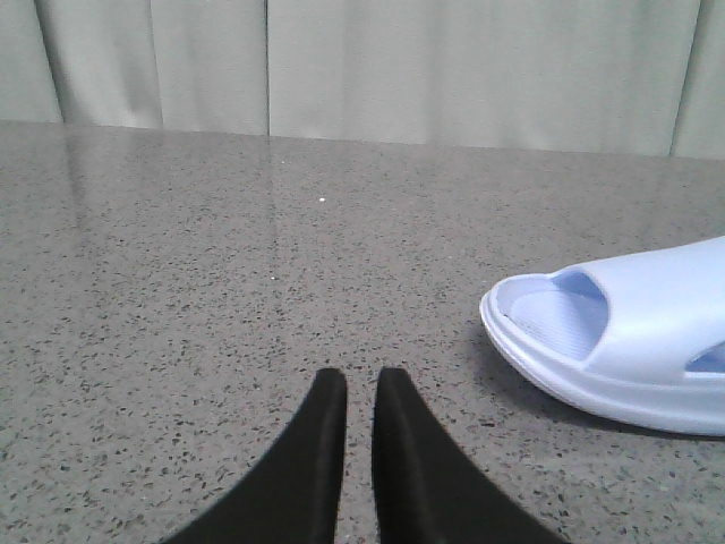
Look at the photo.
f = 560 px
> depth of the spot at pixel [177, 239]
~372 mm
> depth of the spot at pixel [659, 237]
~405 mm
> depth of the spot at pixel [90, 326]
~278 mm
> depth of the spot at pixel [135, 467]
~200 mm
> depth of the spot at pixel [361, 494]
~193 mm
> depth of the spot at pixel [352, 492]
~193 mm
> How far is it from the spot at pixel [352, 492] over to the spot at pixel [688, 391]?
~132 mm
